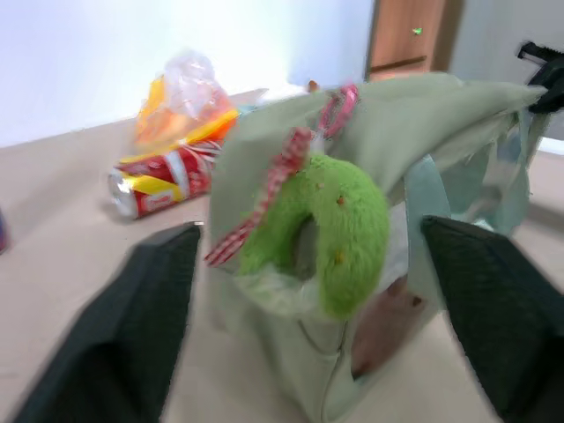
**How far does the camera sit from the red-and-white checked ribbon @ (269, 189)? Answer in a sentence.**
The range from the camera to the red-and-white checked ribbon @ (269, 189) is 11.7 cm.

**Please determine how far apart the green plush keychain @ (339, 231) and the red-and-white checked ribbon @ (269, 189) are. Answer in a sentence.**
In the real scene, the green plush keychain @ (339, 231) and the red-and-white checked ribbon @ (269, 189) are separated by 3.3 cm, point to point.

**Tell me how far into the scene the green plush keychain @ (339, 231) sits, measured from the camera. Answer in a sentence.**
The green plush keychain @ (339, 231) appears at a camera distance of 9.4 cm.

